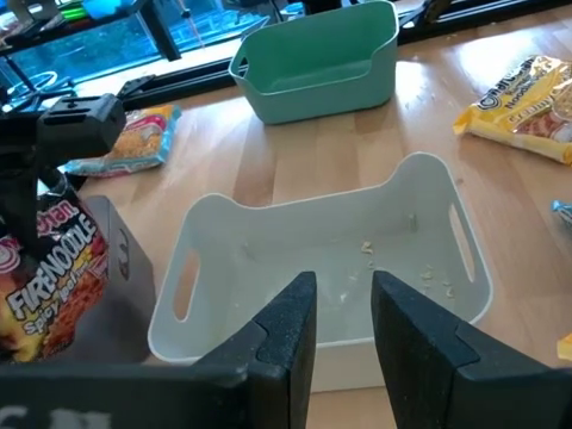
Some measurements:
Question: How far does point (x=186, y=190) lie from the point of view of this shot? Measure in metres.
Answer: 0.468 metres

Question: How far does point (x=424, y=370) lie from the point of view of this shot? Measure in metres.
Answer: 0.066 metres

Question: How far does point (x=38, y=203) lie from the point of view of this shot? Measure in metres.
Answer: 0.265 metres

Question: How far does point (x=446, y=61) lie from the point of view of this shot? Measure in metres.
Answer: 0.503 metres

